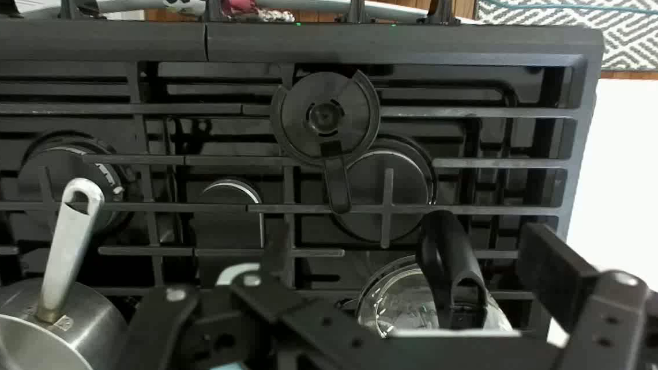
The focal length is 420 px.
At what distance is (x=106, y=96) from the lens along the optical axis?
43.6 cm

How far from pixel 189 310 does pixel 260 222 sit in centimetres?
38.0

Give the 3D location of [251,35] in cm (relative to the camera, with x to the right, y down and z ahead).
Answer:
(-7.2, -14.0, 39.6)

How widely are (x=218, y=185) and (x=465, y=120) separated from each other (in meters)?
0.28

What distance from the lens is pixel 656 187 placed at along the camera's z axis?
62.5 centimetres

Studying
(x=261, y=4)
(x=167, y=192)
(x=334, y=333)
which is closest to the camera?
(x=334, y=333)

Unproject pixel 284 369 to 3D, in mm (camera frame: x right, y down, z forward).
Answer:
(-10, 43, 97)

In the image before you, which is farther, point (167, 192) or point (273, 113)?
point (167, 192)

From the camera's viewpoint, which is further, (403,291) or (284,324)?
(403,291)

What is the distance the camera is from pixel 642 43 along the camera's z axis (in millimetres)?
1185

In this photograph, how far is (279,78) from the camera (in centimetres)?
41.4

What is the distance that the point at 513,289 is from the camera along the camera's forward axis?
479mm

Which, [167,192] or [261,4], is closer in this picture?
[167,192]

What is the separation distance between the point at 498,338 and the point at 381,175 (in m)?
0.37

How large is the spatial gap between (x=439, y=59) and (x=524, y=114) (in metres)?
0.10

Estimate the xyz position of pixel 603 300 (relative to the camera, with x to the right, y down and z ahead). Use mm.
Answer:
(65, 28, 101)

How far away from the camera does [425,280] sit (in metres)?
0.41

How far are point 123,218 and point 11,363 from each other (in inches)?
8.02

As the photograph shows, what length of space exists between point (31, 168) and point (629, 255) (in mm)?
818

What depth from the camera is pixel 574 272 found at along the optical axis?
12.6 centimetres

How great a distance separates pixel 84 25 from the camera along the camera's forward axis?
0.40m

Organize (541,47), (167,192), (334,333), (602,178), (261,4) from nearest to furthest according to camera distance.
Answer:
(334,333) → (541,47) → (167,192) → (261,4) → (602,178)

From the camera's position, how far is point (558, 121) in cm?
43.1
